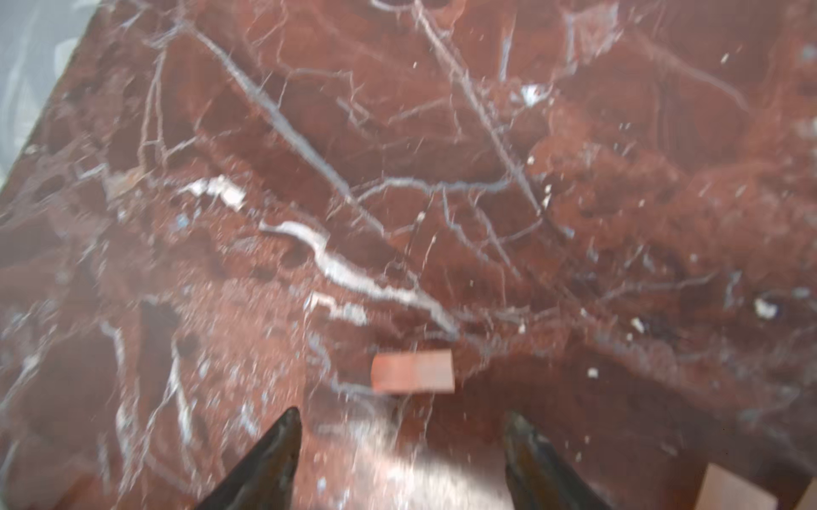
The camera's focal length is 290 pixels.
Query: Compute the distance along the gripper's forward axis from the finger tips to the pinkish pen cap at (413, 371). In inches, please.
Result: 1.3 inches
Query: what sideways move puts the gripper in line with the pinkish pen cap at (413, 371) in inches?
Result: Right: 0.3 inches
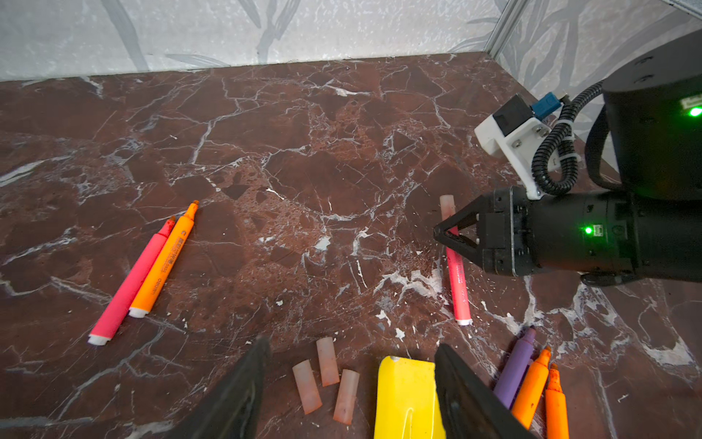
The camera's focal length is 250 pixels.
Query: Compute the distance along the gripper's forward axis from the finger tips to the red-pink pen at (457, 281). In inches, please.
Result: 6.0 inches
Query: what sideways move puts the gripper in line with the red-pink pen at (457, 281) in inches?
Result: Right: 4.8 inches
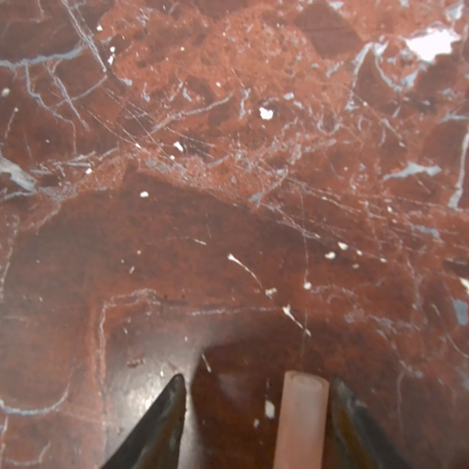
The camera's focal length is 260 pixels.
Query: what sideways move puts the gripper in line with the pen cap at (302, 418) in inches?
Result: Right: 0.7 inches
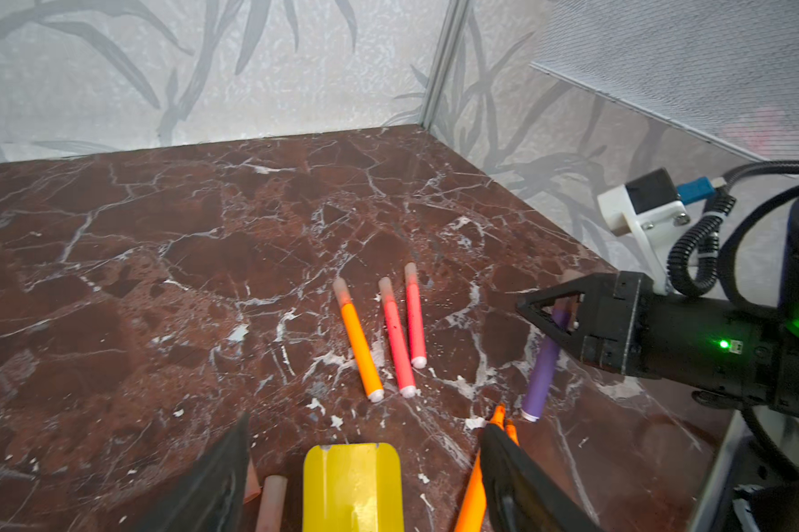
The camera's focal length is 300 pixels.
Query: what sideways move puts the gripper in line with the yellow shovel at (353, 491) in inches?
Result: Left: 0.3 inches
